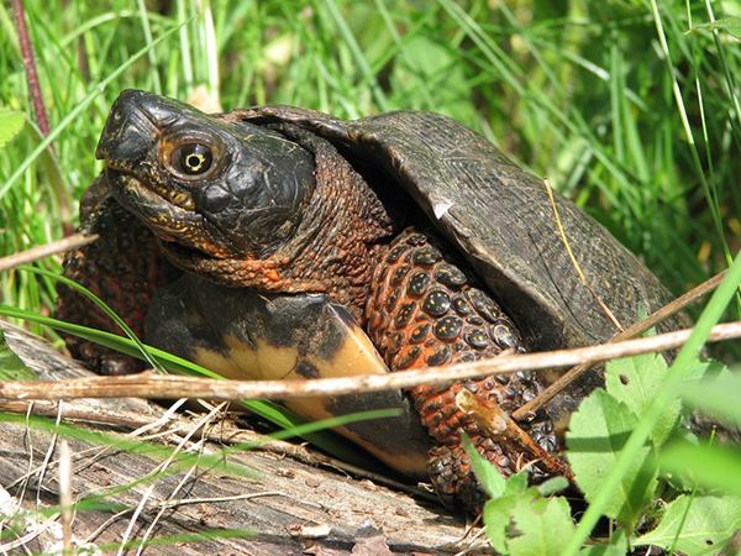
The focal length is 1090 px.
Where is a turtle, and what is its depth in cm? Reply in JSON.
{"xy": [348, 267], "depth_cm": 23.5}
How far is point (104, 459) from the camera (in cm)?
19.8
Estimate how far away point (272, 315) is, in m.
0.224
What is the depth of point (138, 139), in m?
0.211
